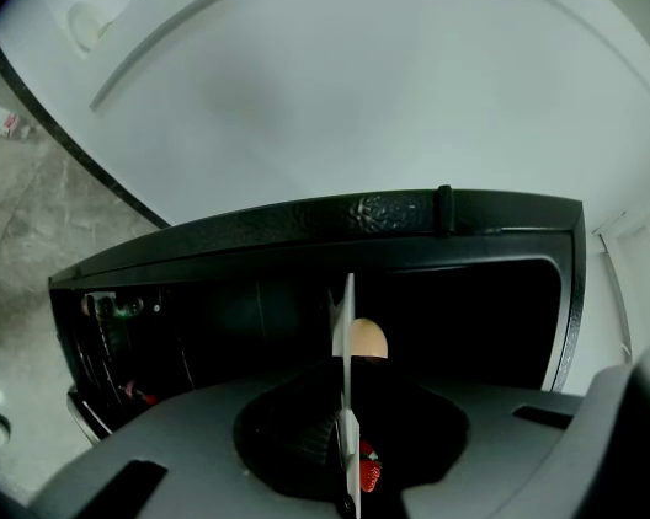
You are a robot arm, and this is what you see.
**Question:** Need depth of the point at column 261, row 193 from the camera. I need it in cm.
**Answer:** about 54.2 cm

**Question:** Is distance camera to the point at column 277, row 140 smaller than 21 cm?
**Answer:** no

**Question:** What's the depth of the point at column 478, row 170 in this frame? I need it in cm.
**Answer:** about 44.7 cm

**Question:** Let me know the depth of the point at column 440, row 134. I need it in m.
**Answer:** about 0.414 m

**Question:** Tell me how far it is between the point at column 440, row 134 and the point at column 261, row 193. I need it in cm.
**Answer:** about 55.0 cm

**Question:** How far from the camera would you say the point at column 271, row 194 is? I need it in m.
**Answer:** about 0.543 m

